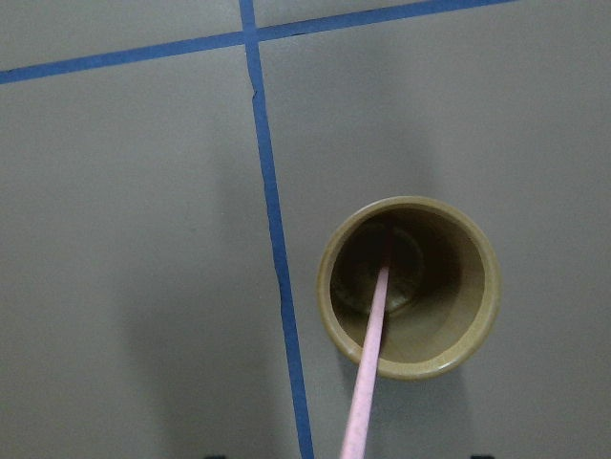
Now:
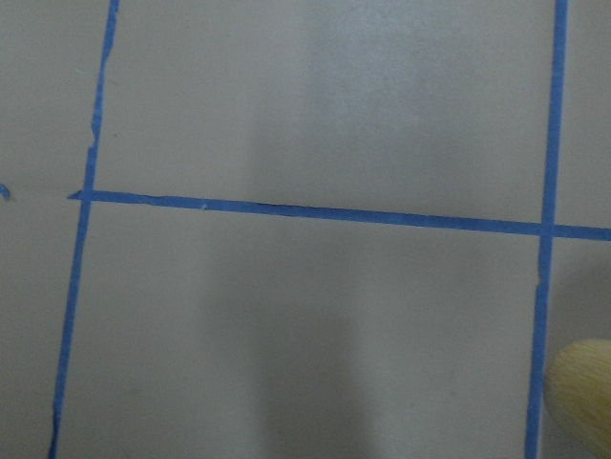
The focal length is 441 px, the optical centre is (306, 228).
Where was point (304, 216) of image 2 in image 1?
out of view
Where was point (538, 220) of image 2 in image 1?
[240, 28]
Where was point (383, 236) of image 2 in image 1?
[87, 84]
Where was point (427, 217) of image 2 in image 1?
[128, 52]
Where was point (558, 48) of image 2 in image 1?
out of view
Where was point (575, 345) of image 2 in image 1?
[300, 146]
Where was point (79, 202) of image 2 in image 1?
out of view
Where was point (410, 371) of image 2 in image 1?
[144, 217]
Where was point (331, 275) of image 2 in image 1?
[44, 139]
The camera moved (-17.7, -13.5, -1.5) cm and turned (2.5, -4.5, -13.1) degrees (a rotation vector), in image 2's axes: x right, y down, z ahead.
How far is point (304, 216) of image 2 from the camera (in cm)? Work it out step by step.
In image 1: out of view, so can't triangulate
Depth ≈ 37.9 cm
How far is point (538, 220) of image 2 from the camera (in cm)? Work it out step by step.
In image 1: (240, 28)
Lens distortion: small
Without the rotation = (240, 28) rotated by (-2.5, 4.5, 13.1) degrees = (319, 46)
Shift in x = 319 - 538 = -219 px
Pixels from centre = 319 - 306 = 13 px
Depth = (focal length * move right - pixels from centre * move ahead) / shift = (441 * (-17.7) - 13 * (-1.5)) / (-219) = (-7805.7 - (-19.5)) / (-219) = -7786.2 / (-219) = 35.6 cm
